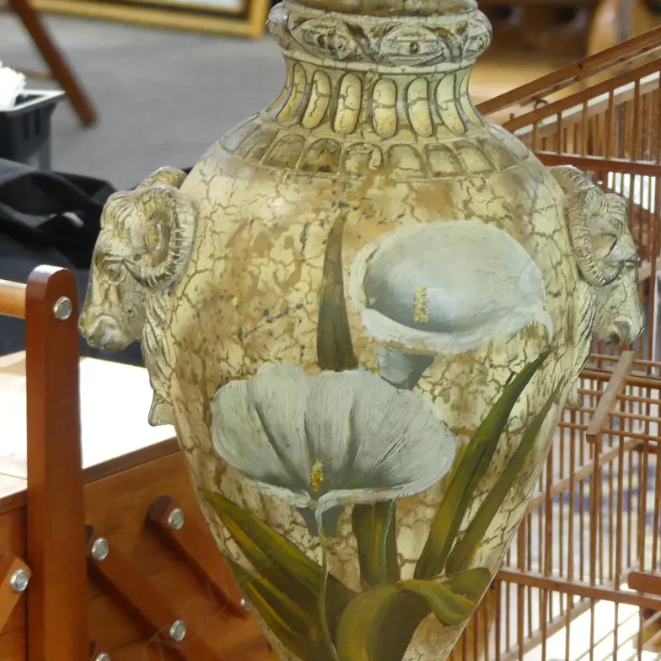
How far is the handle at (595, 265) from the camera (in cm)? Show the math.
Endpoints: (582, 171), (627, 344)
Actual span ≈ 8.9 cm
Apparent span = √((627 - 582)² + (344 - 171)²) = 179 px
Focal length ≈ 3760 px
Depth = focal length × actual span / apparent span = 3760 × 8.9 / 179 = 186.9 cm
